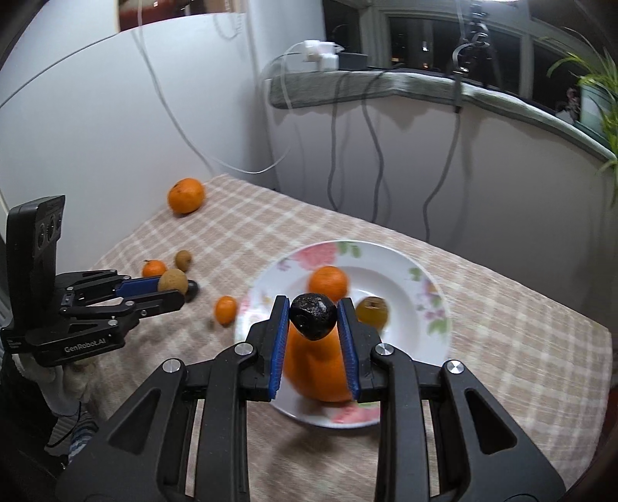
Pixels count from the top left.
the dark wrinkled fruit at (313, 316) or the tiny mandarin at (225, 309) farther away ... the tiny mandarin
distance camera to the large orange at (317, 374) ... 12.5 cm
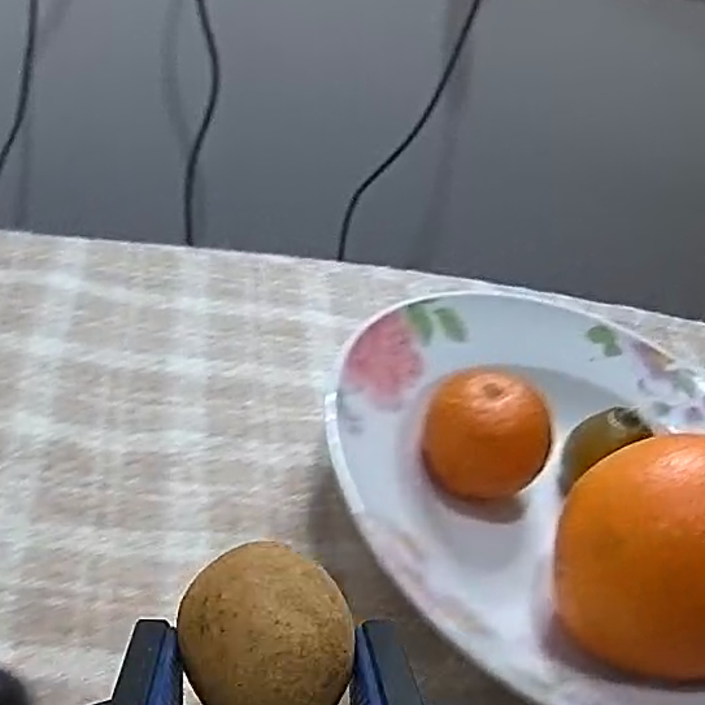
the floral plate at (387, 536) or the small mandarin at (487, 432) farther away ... the small mandarin
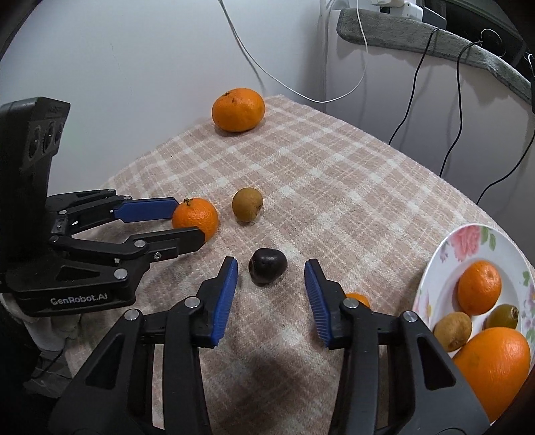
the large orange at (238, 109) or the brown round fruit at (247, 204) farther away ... the large orange
